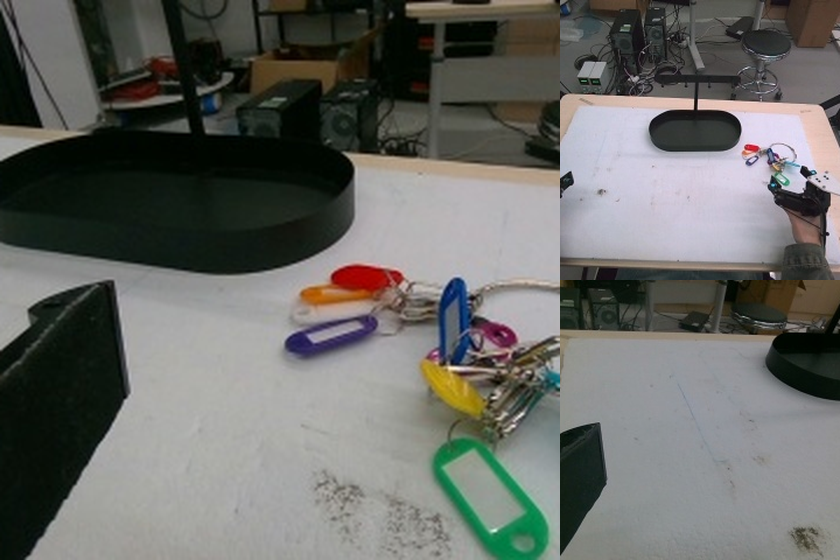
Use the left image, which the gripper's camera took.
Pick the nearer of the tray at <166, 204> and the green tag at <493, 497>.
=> green tag
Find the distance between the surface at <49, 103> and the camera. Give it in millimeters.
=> 2296
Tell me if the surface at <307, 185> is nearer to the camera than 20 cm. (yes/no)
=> no
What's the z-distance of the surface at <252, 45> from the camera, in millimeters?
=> 3384
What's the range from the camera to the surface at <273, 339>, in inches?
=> 10.1
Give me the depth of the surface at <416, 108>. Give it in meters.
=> 2.652
